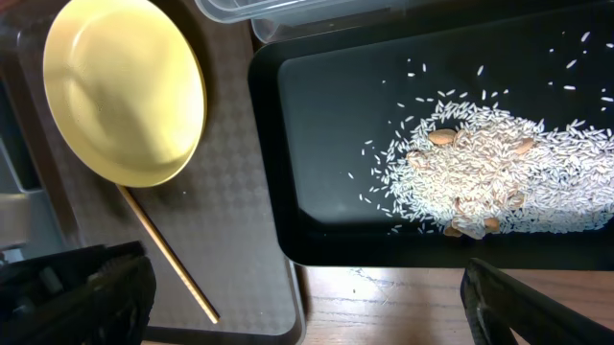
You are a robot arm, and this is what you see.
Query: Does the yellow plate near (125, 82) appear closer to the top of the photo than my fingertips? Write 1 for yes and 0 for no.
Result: 1
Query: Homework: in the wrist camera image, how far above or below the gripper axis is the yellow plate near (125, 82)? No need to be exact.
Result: up by 2 cm
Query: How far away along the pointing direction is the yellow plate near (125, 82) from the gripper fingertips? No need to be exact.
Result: 25 cm
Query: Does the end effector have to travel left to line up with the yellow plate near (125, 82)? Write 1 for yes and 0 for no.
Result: 1
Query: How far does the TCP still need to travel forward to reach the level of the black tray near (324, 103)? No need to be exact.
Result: 20 cm
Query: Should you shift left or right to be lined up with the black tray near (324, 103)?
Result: right
